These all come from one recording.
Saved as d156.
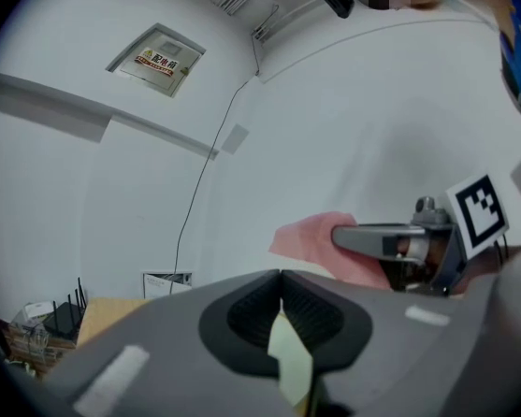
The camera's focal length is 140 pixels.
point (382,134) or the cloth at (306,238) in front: The cloth at (306,238)
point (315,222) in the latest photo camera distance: 7.2 inches
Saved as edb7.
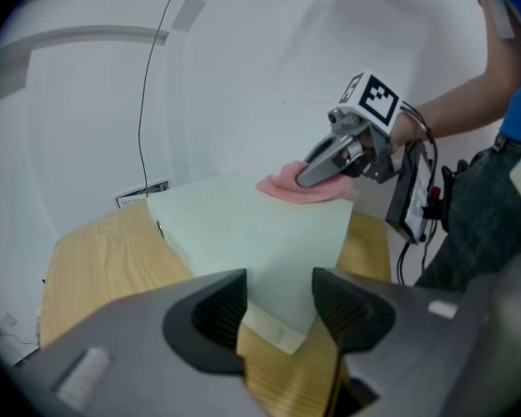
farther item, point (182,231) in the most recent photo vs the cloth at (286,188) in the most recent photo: The cloth at (286,188) in the most recent photo
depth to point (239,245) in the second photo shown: 5.8 inches
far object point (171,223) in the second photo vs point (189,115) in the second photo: Point (189,115) in the second photo
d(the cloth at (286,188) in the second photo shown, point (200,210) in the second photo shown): 5.3 inches
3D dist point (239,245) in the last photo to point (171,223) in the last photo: 4.2 inches
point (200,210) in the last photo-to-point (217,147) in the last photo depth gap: 13.9 inches
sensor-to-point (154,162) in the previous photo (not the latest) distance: 25.9 inches
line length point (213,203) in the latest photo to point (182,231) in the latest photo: 2.5 inches
